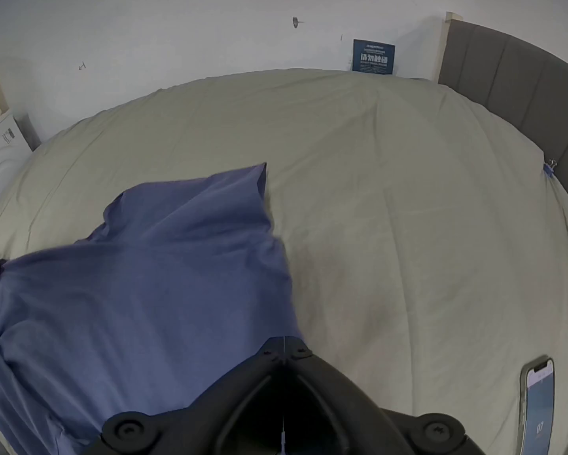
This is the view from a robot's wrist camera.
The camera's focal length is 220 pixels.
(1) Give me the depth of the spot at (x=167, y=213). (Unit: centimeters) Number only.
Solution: 22.1
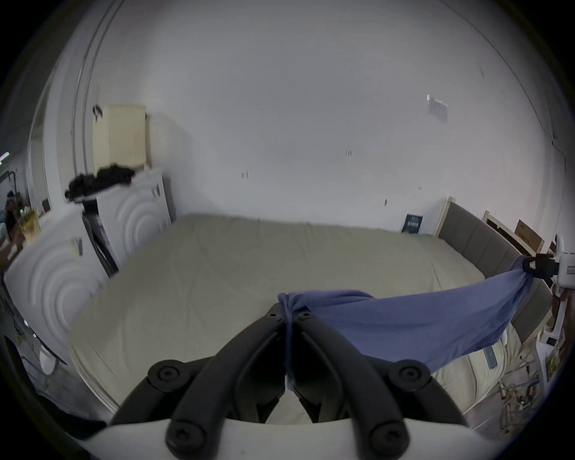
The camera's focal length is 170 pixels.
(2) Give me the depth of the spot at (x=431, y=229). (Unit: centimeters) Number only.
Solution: 111.6
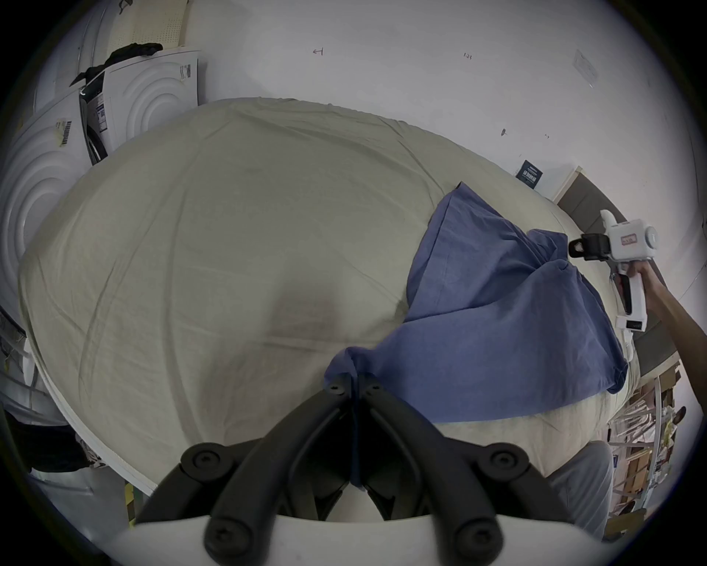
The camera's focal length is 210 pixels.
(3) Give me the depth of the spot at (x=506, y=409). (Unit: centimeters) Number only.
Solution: 12.9
